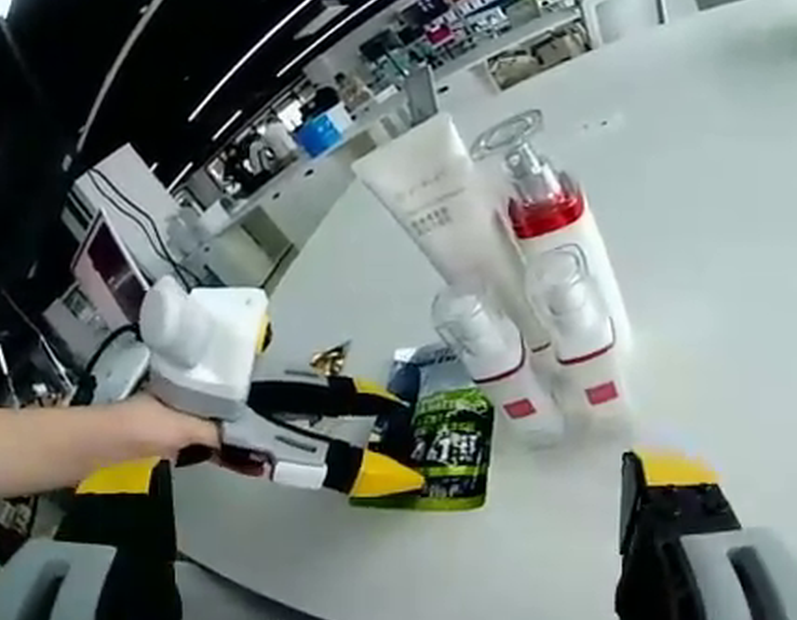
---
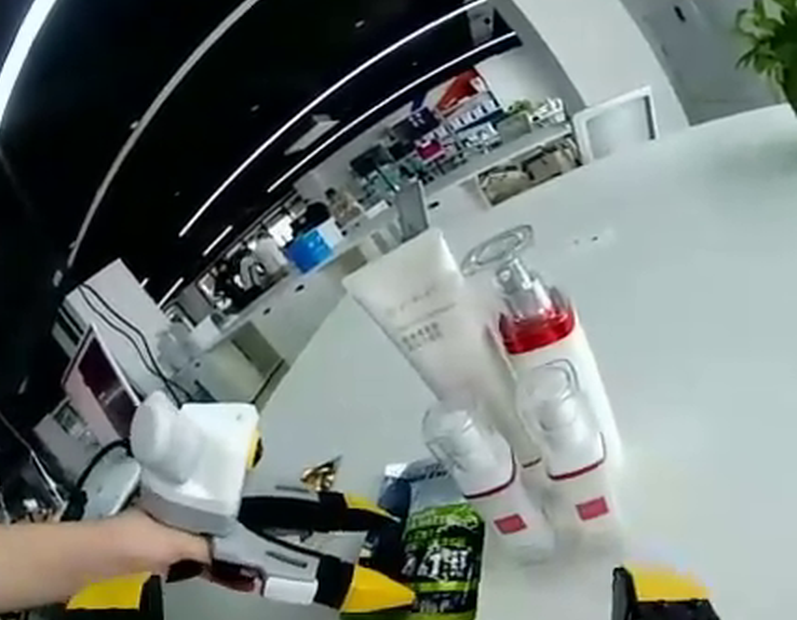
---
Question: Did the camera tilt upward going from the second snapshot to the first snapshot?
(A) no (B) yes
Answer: A

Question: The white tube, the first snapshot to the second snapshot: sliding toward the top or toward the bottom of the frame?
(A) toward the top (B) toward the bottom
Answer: B

